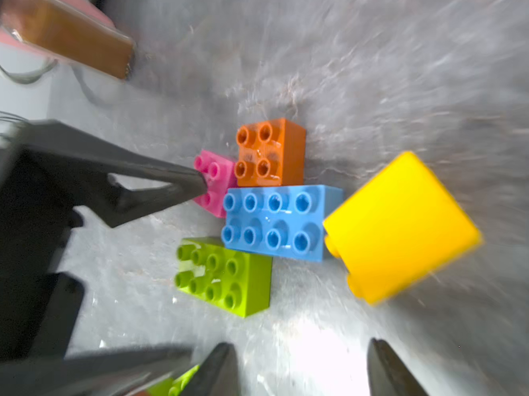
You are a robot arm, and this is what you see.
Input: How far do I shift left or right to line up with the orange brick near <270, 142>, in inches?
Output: 0.6 inches to the left
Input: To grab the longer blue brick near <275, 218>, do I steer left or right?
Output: left
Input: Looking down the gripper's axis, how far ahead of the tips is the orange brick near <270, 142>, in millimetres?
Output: 66 millimetres
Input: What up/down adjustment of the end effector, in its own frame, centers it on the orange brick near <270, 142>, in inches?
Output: 2.1 inches up
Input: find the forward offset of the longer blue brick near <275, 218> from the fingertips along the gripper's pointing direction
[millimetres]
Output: 48 millimetres
